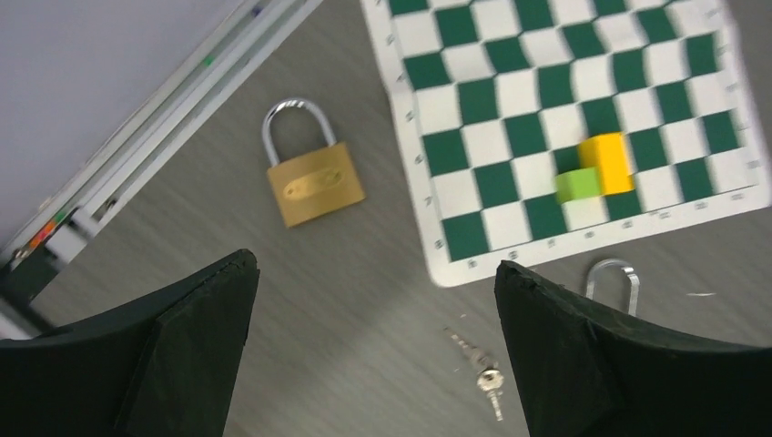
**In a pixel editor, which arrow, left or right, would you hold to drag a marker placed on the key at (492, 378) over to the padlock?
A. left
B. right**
A.

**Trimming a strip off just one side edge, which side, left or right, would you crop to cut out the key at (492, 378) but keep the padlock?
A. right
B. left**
A.

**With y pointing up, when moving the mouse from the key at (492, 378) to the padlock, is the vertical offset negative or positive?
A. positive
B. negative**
A.

